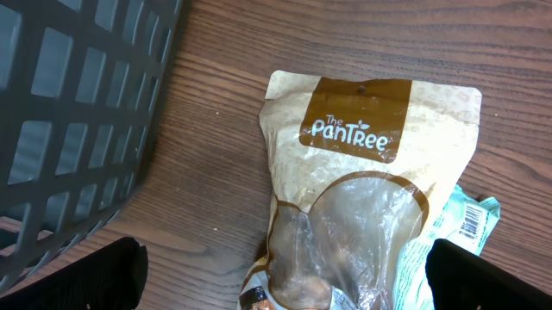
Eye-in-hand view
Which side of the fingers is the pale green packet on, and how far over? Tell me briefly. Looks like 14.5 cm to the right.
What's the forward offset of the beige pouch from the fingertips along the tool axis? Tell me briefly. Still 10.9 cm.
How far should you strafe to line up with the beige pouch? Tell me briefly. Close to 6.7 cm to the right.
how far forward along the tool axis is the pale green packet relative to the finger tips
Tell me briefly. 10.0 cm along the approach axis.
